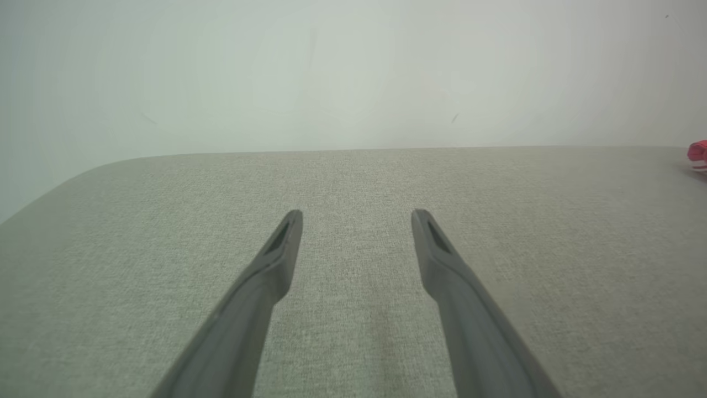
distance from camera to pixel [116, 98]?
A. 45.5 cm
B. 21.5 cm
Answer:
A
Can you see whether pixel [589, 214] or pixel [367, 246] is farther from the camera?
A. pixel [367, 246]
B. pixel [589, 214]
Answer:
B
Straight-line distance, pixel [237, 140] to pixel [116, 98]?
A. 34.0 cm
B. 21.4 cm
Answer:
B
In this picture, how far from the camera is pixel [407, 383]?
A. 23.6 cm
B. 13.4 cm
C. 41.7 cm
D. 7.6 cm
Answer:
B
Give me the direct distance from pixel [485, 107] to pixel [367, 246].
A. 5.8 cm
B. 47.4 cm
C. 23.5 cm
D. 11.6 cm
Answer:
B
